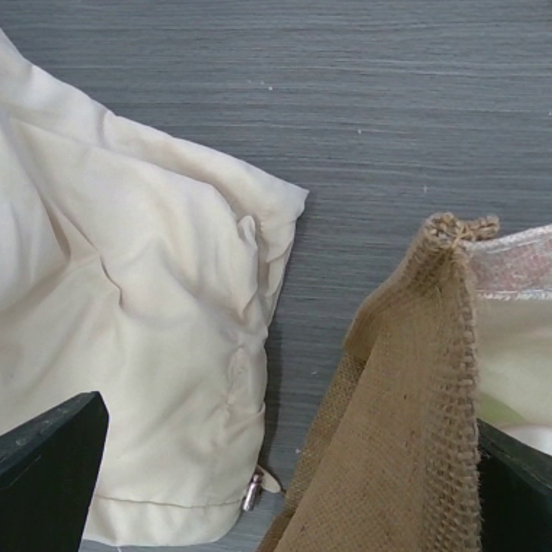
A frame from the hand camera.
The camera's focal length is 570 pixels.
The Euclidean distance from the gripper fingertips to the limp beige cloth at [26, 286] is 0.188 m.
